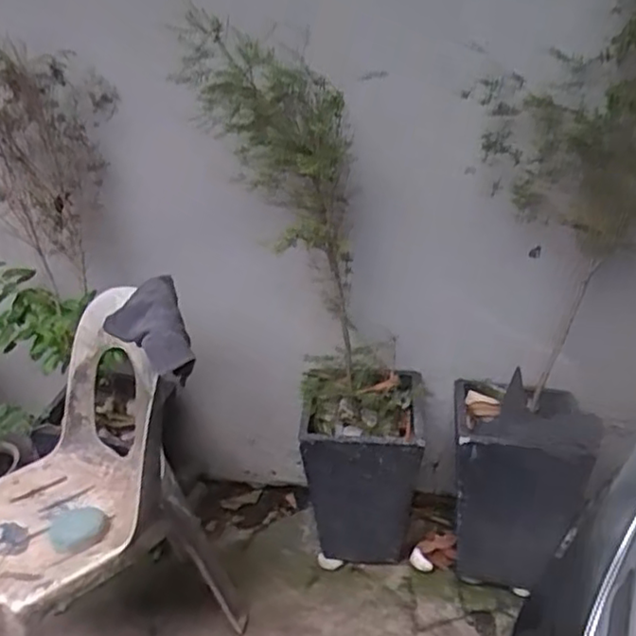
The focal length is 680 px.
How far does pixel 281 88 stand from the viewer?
4.547ft

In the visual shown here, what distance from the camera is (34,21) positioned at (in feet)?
4.687

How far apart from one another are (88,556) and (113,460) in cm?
37.6

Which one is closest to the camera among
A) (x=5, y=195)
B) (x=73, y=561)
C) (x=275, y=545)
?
(x=73, y=561)

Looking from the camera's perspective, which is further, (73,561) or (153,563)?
(153,563)

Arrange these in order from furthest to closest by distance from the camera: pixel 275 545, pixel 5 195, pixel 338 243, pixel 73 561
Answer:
pixel 275 545, pixel 5 195, pixel 338 243, pixel 73 561

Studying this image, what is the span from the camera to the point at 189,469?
2179mm

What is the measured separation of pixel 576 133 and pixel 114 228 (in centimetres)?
121.1

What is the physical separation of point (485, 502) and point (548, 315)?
474 millimetres

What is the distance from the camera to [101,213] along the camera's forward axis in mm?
1890

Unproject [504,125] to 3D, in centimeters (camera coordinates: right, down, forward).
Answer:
(38.3, -39.5, 140.0)

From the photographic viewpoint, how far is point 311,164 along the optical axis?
1421 mm

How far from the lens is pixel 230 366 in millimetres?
1870

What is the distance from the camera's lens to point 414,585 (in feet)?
5.695

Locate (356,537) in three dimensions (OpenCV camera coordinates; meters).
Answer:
(0.111, 0.636, 1.984)

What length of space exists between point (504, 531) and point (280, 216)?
36.26 inches

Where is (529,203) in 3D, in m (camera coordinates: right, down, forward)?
(0.462, -0.249, 1.495)

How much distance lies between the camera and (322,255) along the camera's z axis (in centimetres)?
151.9

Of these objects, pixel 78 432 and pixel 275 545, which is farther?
pixel 275 545

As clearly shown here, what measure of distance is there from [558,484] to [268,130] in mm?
1006

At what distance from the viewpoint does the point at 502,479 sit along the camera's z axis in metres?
1.599

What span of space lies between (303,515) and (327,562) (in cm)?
24.1
